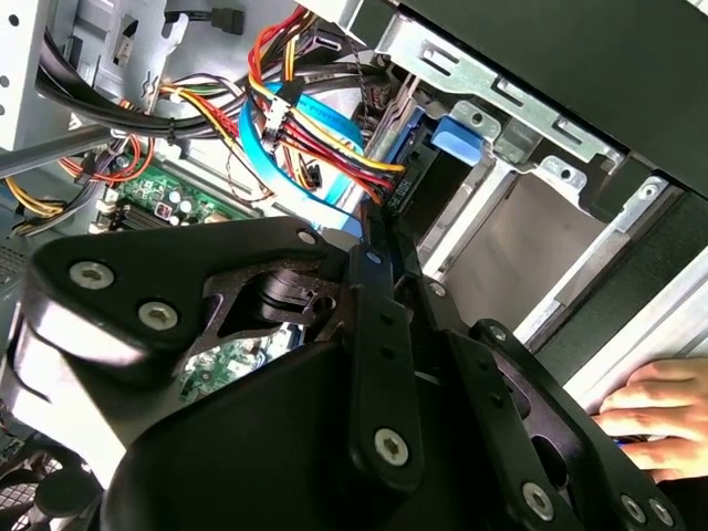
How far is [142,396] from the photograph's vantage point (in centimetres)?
6.9

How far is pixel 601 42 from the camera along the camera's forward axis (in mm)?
117

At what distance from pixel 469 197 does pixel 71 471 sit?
1.153 ft

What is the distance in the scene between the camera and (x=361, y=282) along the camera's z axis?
0.346ft

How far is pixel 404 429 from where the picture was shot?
0.068 m

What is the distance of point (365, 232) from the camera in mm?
137

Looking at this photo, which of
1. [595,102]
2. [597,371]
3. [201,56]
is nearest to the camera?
[595,102]

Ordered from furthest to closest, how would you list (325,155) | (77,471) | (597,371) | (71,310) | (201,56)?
1. (597,371)
2. (77,471)
3. (201,56)
4. (325,155)
5. (71,310)

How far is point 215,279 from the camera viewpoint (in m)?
0.086

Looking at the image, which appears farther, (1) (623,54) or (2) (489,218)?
(2) (489,218)

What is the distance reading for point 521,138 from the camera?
0.148 metres

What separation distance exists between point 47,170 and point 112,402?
12.84 inches

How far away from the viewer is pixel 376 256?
0.122 meters

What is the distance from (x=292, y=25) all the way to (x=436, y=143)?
74 mm

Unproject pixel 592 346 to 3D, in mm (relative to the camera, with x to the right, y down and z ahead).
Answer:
(86, 30, 156)

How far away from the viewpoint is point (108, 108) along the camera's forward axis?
8.92 inches

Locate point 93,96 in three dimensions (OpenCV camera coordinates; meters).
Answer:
(-0.130, -0.084, 0.217)

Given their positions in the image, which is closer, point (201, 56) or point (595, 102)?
point (595, 102)

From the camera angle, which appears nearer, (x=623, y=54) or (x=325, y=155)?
(x=623, y=54)

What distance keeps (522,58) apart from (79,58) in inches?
11.05

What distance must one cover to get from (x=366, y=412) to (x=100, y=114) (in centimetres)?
22.2

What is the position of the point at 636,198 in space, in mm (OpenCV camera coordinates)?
(91, -21, 139)
